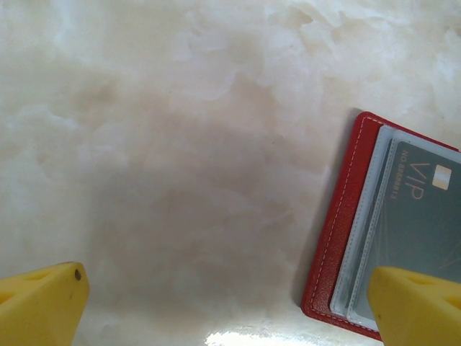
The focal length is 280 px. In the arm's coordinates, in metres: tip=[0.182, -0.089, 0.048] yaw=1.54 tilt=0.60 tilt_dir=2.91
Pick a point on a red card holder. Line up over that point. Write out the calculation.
Red card holder: pixel (333, 238)
Going straight down, the gripper lands at: (216, 259)
Error right in the image ≈ 0.055 m
Error up in the image ≈ 0.011 m
Image right, in the arm's axes = (cos(yaw), sin(yaw)) = (cos(1.54), sin(1.54)) = (0.031, 1.000)
Image up, in the arm's axes = (-sin(yaw), cos(yaw)) = (-1.000, 0.031)
Move = error right × image right + error up × image up = 0.055 × (0.031, 1.000) + 0.011 × (-1.000, 0.031) = (-0.009, 0.055) m
New position = tip + move = (0.182, -0.089) + (-0.009, 0.055) = (0.173, -0.034) m
Distance to move = √((-0.009)² + 0.055²) = 0.056 m
Lined up before moving (within 0.02 m)? 0.056 ≥ 0.02, so no
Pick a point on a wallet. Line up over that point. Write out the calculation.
Wallet: pixel (392, 215)
Going straight down, the gripper lands at: (216, 259)
Error right in the image ≈ 0.083 m
Error up in the image ≈ 0.021 m
Image right, in the arm's axes = (cos(yaw), sin(yaw)) = (cos(1.54), sin(1.54)) = (0.031, 1.000)
Image up, in the arm's axes = (-sin(yaw), cos(yaw)) = (-1.000, 0.031)
Move = error right × image right + error up × image up = 0.083 × (0.031, 1.000) + 0.021 × (-1.000, 0.031) = (-0.018, 0.084) m
New position = tip + move = (0.182, -0.089) + (-0.018, 0.084) = (0.164, -0.005) m
Distance to move = √((-0.018)² + 0.084²) = 0.086 m
Lined up before moving (within 0.02 m)? 0.086 ≥ 0.02, so no
